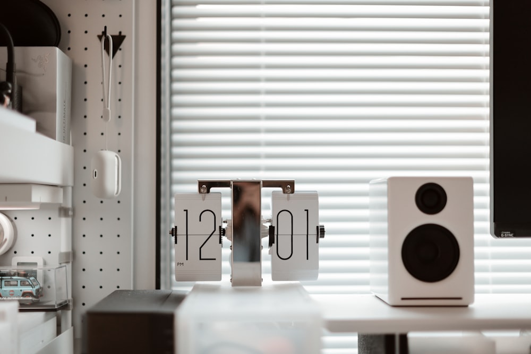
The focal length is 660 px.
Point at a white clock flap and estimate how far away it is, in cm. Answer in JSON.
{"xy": [294, 235], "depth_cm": 82.9}
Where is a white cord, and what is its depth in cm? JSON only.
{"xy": [109, 81], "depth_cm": 92.0}
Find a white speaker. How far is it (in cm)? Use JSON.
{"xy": [422, 240], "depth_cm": 78.2}
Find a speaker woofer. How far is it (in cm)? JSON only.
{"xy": [430, 252], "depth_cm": 78.1}
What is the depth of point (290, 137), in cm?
100.1
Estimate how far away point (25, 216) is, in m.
0.897
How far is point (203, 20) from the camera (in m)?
1.002
